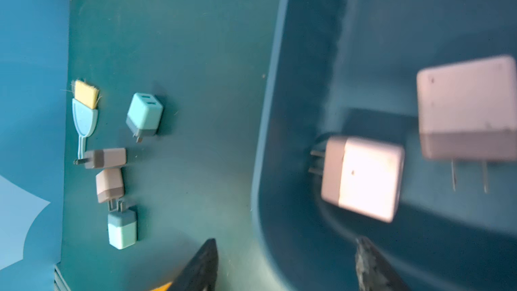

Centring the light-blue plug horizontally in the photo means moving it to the right.
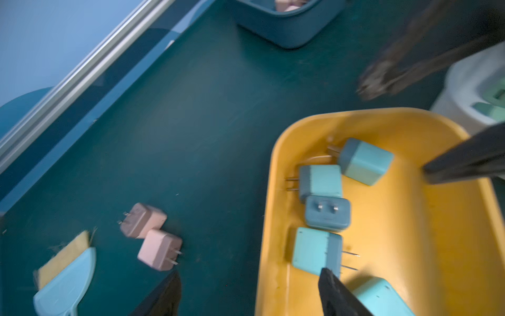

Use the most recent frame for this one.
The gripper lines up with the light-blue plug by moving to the right.
